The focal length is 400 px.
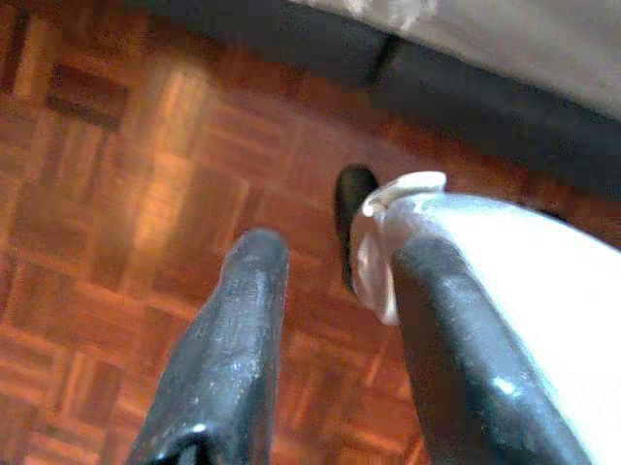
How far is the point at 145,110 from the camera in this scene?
2.117 feet

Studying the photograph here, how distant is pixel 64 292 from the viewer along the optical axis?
0.702 meters

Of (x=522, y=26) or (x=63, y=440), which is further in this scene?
(x=63, y=440)

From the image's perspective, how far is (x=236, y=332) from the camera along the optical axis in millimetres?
61

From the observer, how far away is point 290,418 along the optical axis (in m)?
0.715

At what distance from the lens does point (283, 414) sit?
28.18 inches

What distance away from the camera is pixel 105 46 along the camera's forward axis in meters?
0.637

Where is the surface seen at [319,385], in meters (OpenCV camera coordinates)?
(0.017, 0.276, 0.701)

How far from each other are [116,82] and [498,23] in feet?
1.949

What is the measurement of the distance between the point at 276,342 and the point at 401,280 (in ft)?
0.134

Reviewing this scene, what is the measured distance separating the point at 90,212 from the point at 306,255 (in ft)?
1.253

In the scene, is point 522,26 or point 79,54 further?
point 79,54

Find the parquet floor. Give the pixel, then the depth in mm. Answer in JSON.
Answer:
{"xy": [116, 193], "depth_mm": 666}

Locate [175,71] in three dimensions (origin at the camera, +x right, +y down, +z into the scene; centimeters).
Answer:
(-22.0, -26.4, 63.4)

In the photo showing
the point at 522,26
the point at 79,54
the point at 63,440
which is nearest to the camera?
the point at 522,26

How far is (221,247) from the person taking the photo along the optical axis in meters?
0.666

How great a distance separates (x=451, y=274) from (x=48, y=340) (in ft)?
2.780

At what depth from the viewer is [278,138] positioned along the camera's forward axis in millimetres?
636
